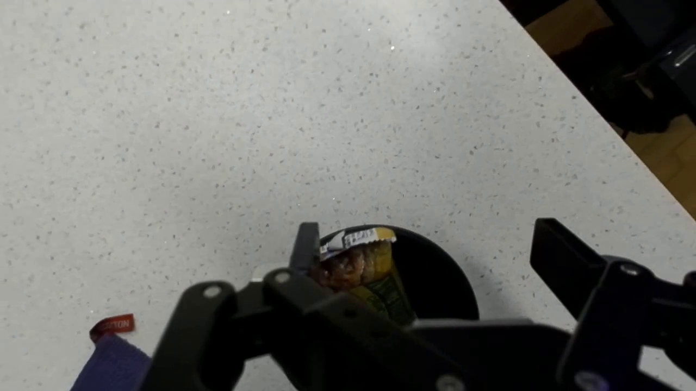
Measured from the camera, the surface at [47, 358] is three hundred three millimetres away.
Measured from the camera, the surface at [289, 169] is two hundred seventy-seven millimetres away.
The image puts the surface at [557, 131] at a depth of two hundred sixty-eight millimetres.
The depth of the surface at [80, 317] is two hundred ninety-eight millimetres.
Measured from the camera, the surface at [153, 190] is two hundred eighty-two millimetres away.
